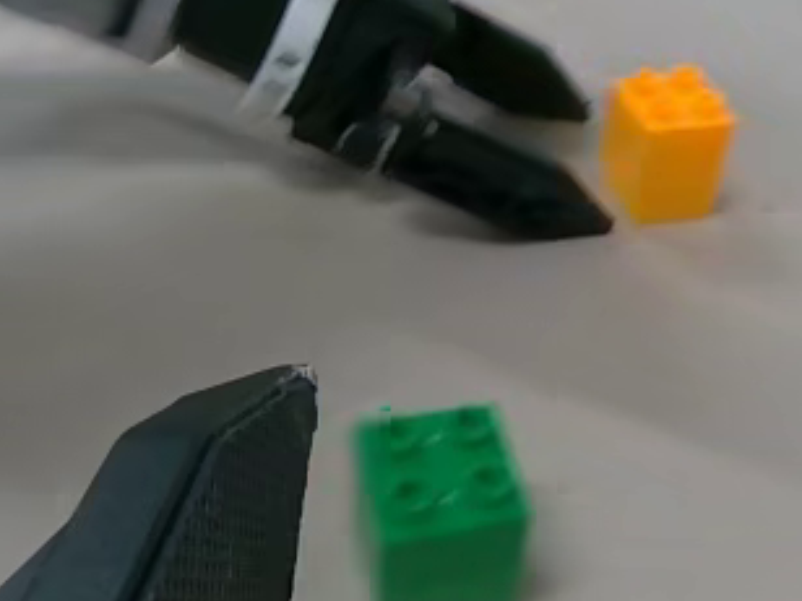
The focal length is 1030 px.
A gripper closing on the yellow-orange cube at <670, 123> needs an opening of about 1.7 inches.
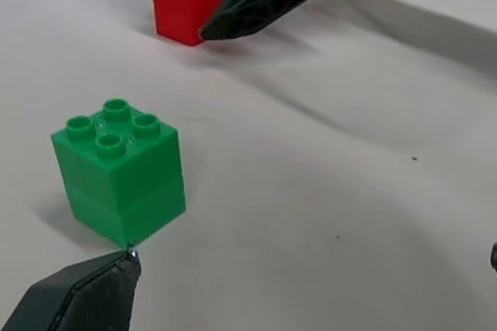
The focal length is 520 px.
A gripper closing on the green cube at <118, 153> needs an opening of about 1.7 inches.
